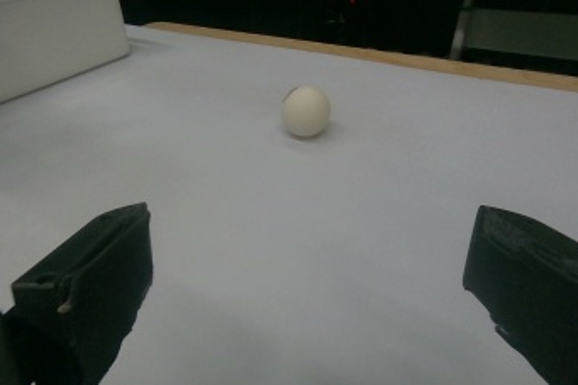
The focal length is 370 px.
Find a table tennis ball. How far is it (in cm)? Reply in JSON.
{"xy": [307, 107], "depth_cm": 28.0}
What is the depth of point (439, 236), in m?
0.210
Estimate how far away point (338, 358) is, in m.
0.160
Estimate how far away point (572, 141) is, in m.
0.275
